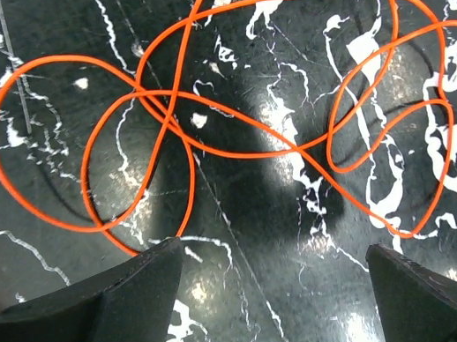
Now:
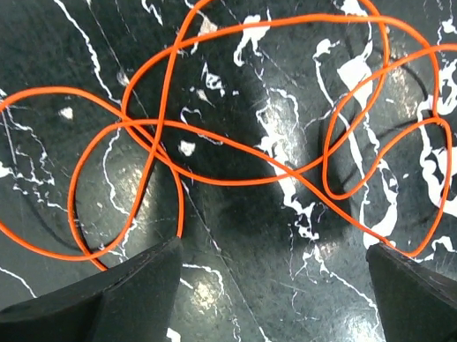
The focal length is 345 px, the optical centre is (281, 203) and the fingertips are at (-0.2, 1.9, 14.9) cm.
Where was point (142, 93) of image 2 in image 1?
[156, 64]
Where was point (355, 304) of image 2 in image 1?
[360, 280]
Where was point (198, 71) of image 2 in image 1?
[211, 44]
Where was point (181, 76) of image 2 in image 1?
[194, 48]
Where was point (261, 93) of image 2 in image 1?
[272, 67]
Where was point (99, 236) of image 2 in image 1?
[110, 208]
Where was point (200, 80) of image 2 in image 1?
[213, 53]
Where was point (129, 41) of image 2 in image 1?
[144, 13]
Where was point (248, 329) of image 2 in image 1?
[255, 303]
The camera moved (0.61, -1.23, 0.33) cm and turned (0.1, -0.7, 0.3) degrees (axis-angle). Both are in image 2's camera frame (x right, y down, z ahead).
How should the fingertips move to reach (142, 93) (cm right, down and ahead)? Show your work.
In image 1: (156, 64)
Lens distortion: small
With the camera's turn undone = (156, 64) rotated by (-0.1, 0.7, -0.3) degrees = (160, 66)
Shift in y = 66 - 93 = -27 px
Pixels from centre = 66 - 203 = -137 px
Depth = (focal length * move down - pixels from centre * move ahead) / shift = (345 * (-1.23) - (-137) * 0.33) / (-27) = (-424.35 - (-45.21)) / (-27) = -379.14 / (-27) = 14.0 cm
Right of the camera = (x - centre x) * depth / focal length = (142 - 281) * 14.0 / 345 = -5.6 cm
Down from the camera = (y - centre y) * depth / focal length = (93 - 203) * 14.0 / 345 = -4.5 cm
From the fingertips = (right, down, depth) - fingertips = (-5.6, -4.5, 14.0) - (-0.2, 1.9, 14.9) = (-5.4, -6.4, -0.9) cm
Would the fingertips close on that exact spot? no
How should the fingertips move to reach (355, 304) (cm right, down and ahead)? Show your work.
In image 1: (360, 280)
Lens distortion: small
With the camera's turn undone = (360, 280) rotated by (-0.1, 0.7, -0.3) degrees = (365, 280)
Shift in y = 280 - 304 = -24 px
Pixels from centre = 280 - 203 = 77 px
Depth = (focal length * move down - pixels from centre * move ahead) / shift = (345 * (-1.23) - 77 * 0.33) / (-24) = (-424.35 - 25.41) / (-24) = -449.76 / (-24) = 18.7 cm
Right of the camera = (x - centre x) * depth / focal length = (355 - 281) * 18.7 / 345 = 4.0 cm
Down from the camera = (y - centre y) * depth / focal length = (304 - 203) * 18.7 / 345 = 5.5 cm
From the fingertips = (right, down, depth) - fingertips = (4.0, 5.5, 18.7) - (-0.2, 1.9, 14.9) = (4.2, 3.6, 3.8) cm
Would the fingertips close on that exact spot? no
